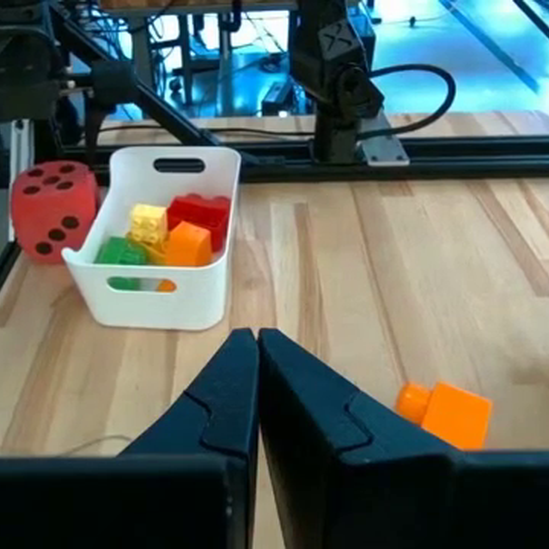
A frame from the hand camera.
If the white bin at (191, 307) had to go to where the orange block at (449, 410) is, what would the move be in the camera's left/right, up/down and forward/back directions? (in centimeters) Right 17.9cm, down 6.5cm and back 8.2cm.
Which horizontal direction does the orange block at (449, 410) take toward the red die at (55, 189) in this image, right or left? Left.
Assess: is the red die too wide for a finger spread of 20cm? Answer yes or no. No.
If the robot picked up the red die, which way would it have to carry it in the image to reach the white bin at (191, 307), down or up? Down.
